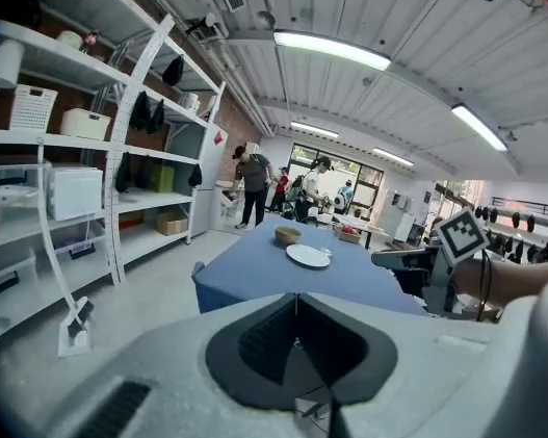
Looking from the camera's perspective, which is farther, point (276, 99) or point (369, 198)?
point (369, 198)

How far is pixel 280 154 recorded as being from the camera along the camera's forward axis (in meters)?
5.054

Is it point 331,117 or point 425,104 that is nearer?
point 425,104

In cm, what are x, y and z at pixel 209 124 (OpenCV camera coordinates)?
(-74.6, -104.8, 156.9)

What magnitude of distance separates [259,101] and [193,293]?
12.976 ft

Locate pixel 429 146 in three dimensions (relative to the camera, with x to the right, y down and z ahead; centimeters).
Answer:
(354.3, -171.1, 237.2)

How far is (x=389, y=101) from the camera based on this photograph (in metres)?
1.816

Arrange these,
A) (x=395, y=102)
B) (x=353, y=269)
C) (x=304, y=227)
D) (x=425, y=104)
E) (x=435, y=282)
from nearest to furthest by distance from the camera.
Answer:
(x=435, y=282)
(x=353, y=269)
(x=304, y=227)
(x=425, y=104)
(x=395, y=102)

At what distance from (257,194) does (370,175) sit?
13.221 feet

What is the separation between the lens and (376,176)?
177.72 inches

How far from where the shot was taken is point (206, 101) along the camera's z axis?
5.583 feet

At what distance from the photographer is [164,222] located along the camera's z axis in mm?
1572

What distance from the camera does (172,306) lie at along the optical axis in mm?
1023

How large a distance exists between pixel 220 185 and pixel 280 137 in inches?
128.76

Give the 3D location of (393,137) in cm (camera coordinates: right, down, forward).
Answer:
(280.3, -196.8, 284.2)

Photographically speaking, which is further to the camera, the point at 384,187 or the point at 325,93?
the point at 384,187

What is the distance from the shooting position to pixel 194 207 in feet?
6.441

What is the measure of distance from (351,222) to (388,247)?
328.3 centimetres

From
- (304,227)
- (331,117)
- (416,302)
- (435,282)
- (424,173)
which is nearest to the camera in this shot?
(435,282)

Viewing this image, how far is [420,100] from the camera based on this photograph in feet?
4.579

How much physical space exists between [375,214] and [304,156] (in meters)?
3.195

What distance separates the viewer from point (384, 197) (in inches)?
178.55

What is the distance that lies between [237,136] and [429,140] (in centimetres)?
449.7
